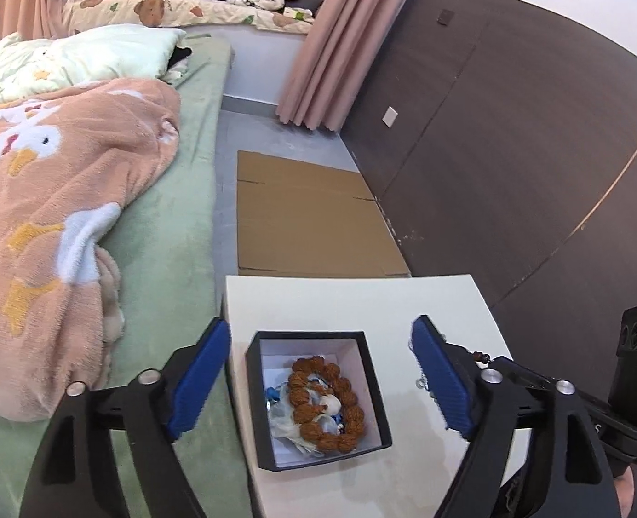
I'd like the distance from the camera to the spot at (317, 241). Answer in inches. Answer: 42.3 inches
what depth is the spot at (397, 157) at
Answer in inches. Answer: 49.3 inches
Please verify whether the lens is less than 18 inches from the spot at (237, 268). Answer yes or no. Answer: no
Tell me how far it is between the spot at (397, 157) and the spot at (210, 261). Answer in inches. Answer: 45.6 inches
the spot at (210, 261) or the spot at (268, 193) nearer to camera Answer: the spot at (210, 261)
